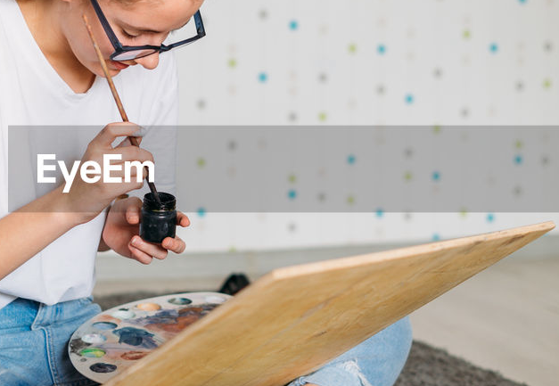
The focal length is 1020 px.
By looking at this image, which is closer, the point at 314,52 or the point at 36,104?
the point at 36,104

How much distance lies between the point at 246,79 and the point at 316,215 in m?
0.44

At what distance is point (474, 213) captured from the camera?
121 inches

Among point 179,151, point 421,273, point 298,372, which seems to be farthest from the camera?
point 179,151

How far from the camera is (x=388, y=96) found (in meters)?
2.94

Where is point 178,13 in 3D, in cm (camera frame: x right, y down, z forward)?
(-12, -22, 125)

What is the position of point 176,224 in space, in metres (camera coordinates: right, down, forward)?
(-0.14, 0.04, 1.34)

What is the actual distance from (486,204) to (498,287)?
44cm

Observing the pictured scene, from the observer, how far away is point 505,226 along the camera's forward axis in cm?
311

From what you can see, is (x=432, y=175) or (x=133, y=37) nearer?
(x=133, y=37)

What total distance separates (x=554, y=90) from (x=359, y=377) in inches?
76.5

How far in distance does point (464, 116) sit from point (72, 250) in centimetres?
186

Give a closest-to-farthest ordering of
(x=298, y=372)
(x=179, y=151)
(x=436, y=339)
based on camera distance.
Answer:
1. (x=298, y=372)
2. (x=436, y=339)
3. (x=179, y=151)

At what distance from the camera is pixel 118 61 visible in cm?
128

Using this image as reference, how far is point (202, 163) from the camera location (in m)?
2.75

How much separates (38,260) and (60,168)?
0.13 m

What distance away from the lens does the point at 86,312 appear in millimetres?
1446

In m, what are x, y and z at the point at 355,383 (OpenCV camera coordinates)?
(0.10, 0.26, 1.40)

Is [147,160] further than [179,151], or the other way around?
[179,151]

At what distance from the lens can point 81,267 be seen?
1411 mm

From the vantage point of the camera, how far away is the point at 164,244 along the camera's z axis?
1.32 metres

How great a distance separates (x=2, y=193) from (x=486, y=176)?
201 centimetres

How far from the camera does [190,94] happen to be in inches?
107
